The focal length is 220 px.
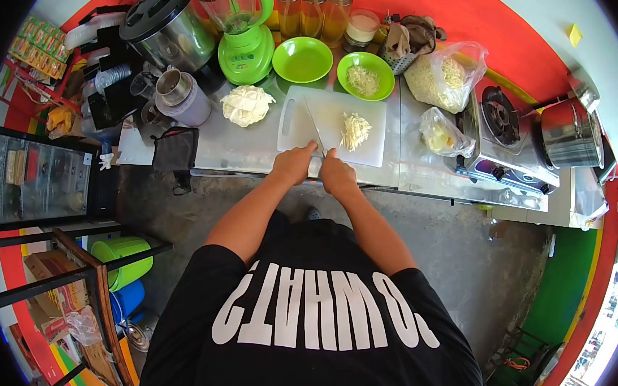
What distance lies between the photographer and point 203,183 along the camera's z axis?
4.492 ft

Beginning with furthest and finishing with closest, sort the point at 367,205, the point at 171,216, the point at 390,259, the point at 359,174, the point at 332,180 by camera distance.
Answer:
1. the point at 171,216
2. the point at 359,174
3. the point at 332,180
4. the point at 367,205
5. the point at 390,259

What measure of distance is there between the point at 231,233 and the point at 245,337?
179mm

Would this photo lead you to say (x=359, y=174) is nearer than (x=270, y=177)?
No

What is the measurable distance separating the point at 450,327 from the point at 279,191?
0.387 metres

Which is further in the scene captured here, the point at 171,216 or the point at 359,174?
the point at 171,216

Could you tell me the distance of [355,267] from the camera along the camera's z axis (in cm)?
37.1

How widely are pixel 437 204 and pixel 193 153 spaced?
1531 mm

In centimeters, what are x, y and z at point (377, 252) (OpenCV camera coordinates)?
(12.8, 11.2, 39.2)

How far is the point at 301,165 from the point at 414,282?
13.64 inches

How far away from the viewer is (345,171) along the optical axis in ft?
1.655

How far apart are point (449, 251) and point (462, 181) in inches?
40.59

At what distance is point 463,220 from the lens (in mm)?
1384

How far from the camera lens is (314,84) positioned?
62.6cm

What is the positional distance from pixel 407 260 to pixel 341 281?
0.144 m

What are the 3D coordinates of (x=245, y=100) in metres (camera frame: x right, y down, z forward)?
(-0.168, -0.244, 0.533)

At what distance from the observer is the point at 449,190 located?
0.626m

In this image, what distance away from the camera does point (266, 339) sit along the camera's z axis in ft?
0.609

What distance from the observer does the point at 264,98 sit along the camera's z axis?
21.99 inches

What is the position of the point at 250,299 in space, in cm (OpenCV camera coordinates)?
(-7.3, 13.3, 24.7)

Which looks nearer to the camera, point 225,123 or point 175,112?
point 175,112

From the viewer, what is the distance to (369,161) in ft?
2.004

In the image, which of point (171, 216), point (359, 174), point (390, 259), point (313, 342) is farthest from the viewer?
point (171, 216)
